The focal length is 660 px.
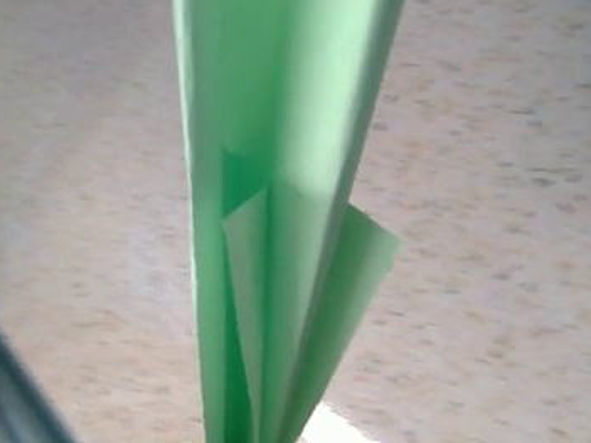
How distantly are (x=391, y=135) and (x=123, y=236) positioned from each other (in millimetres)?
169

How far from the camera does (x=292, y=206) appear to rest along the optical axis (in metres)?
0.062

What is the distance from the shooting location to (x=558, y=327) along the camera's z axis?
0.223 metres

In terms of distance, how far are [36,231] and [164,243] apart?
0.423ft

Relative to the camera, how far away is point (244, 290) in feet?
0.198

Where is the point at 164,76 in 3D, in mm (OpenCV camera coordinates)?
(-75, -82, 369)

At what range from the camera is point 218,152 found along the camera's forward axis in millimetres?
62

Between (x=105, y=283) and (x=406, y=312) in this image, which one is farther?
(x=105, y=283)

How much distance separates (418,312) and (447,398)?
3.3 cm

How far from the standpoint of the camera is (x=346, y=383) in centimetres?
26.6

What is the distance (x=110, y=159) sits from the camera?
38.7 centimetres

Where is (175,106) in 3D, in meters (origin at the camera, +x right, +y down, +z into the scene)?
(-0.066, -0.063, 0.358)

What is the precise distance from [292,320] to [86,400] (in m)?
0.334

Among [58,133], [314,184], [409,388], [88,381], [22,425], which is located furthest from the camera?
[58,133]

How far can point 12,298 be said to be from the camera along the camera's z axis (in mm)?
427

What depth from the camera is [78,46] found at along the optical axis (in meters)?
0.432

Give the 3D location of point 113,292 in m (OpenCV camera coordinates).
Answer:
(-0.103, 0.040, 0.364)

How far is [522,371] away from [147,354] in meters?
0.189

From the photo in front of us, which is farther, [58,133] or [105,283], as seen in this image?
[58,133]

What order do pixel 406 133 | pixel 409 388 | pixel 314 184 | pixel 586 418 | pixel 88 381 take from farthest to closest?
1. pixel 88 381
2. pixel 406 133
3. pixel 409 388
4. pixel 586 418
5. pixel 314 184

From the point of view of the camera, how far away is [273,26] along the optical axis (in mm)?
60

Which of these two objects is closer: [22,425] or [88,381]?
[88,381]

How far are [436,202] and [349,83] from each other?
204 mm
